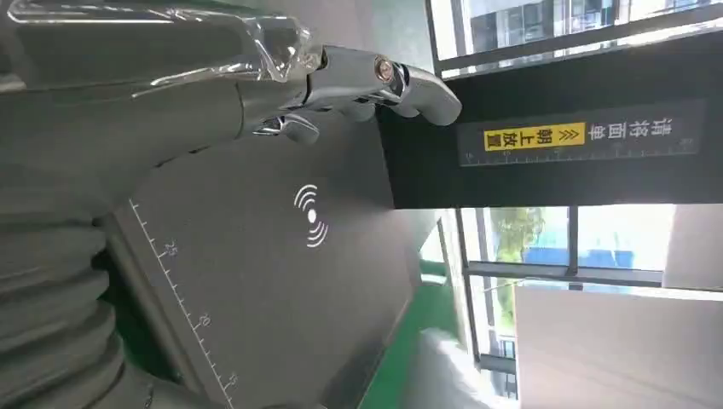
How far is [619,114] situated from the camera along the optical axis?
32.0 cm

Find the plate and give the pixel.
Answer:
(282, 280)

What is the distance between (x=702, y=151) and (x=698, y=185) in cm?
3.0

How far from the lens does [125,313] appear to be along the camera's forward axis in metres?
0.189

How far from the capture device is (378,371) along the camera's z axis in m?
0.439

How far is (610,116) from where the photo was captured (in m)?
0.324

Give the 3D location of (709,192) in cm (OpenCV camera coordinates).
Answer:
(29.7, -1.2, 31.2)

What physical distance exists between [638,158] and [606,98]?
0.062 m

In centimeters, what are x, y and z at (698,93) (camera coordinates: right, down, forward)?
(26.8, -9.0, 29.0)

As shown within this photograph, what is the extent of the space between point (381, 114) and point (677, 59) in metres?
0.269

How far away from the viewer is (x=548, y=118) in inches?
13.70

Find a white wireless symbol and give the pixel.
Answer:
(313, 214)

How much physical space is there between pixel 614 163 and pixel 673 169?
0.043 m

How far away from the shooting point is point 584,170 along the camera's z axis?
0.351 m

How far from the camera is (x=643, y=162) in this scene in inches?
12.83

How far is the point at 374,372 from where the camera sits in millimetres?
432
